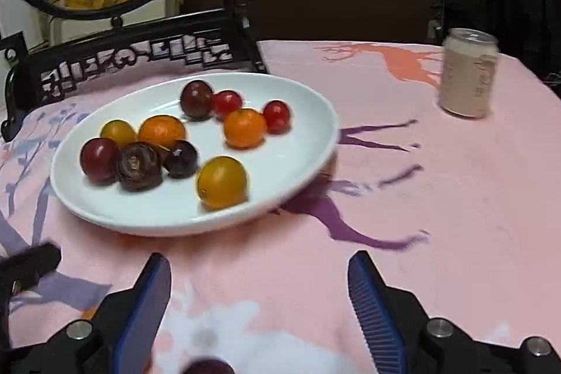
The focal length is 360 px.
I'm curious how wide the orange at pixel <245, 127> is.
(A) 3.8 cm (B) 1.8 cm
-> A
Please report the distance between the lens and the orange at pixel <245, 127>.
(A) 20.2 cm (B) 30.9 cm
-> B
